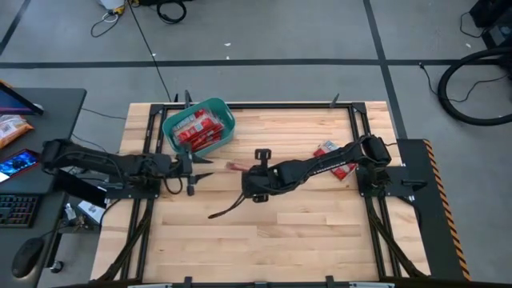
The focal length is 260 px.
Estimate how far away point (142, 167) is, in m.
0.795
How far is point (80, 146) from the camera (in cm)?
76.3
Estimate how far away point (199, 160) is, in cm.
88.6
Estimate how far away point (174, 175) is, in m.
0.831
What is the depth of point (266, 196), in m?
0.863
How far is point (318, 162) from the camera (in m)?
0.682
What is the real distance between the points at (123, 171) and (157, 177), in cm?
10.0
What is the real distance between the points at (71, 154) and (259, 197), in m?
0.582
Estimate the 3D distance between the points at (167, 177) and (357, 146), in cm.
59.0
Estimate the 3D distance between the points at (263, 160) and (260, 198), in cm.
12.8
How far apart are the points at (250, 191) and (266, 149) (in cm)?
18.2
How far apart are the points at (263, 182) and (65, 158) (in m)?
0.583
